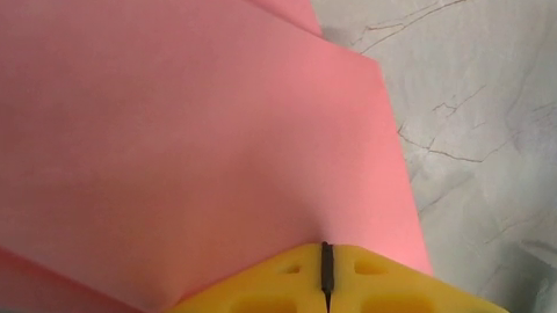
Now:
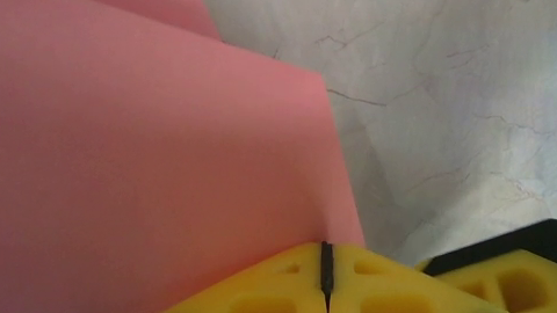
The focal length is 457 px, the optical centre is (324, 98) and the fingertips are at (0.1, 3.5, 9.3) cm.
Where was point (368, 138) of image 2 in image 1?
[465, 193]
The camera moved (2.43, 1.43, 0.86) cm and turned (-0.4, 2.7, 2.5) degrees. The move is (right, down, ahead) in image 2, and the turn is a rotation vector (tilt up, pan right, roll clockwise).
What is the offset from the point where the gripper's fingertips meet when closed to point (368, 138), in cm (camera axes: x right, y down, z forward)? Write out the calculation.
Match in image 1: (465, 193)
Lens distortion: small
Without the rotation = (465, 193) rotated by (0.4, -2.7, -2.5) degrees = (445, 183)
Parallax in x = 445 − 368 = 77 px
Pixels from centre = 445 − 324 = 121 px
Depth = (focal length × move right − pixels from centre × move ahead) / parallax = (457 × 2.43 − 121 × 0.86) / 77 = (1110.51 − 104.06) / 77 = 1006.45 / 77 = 13.1 cm
Right of the camera = (x − centre x) × depth / focal length = (368 − 324) × 13.1 / 457 = 1.3 cm
Down from the camera = (y − centre y) × depth / focal length = (138 − 98) × 13.1 / 457 = 1.1 cm
Offset = (right, down, depth) − fingertips = (1.3, 1.1, 13.1) − (0.1, 3.5, 9.3) = (1.2, -2.4, 3.8) cm
Between the fingers? no
